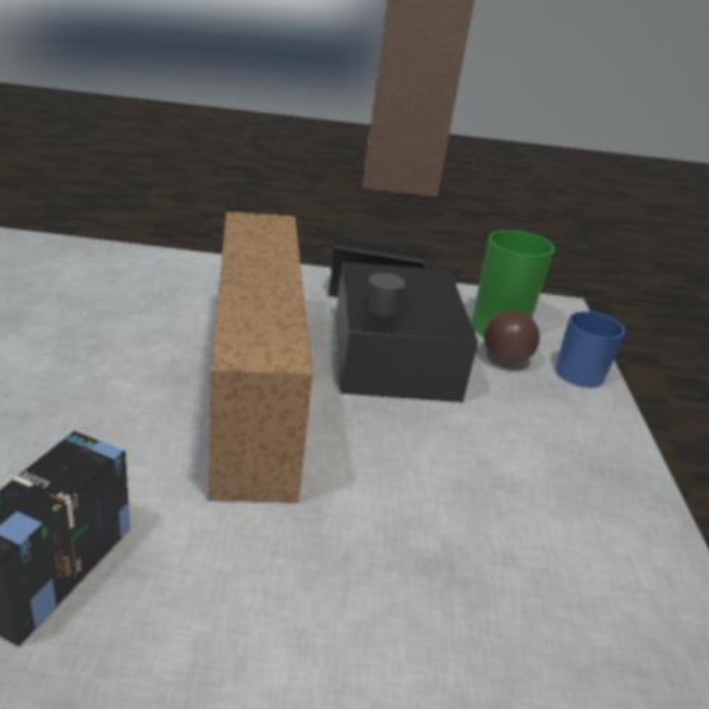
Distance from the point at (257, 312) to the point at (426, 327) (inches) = 5
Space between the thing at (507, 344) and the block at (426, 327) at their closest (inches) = 1
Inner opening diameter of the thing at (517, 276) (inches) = 2
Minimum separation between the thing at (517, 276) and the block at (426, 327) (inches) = 1
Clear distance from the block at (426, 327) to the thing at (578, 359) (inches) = 3
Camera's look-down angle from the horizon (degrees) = 32
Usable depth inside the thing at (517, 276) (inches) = 3
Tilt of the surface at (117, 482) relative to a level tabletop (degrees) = 90
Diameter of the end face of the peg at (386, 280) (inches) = 1
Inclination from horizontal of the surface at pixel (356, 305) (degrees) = 1
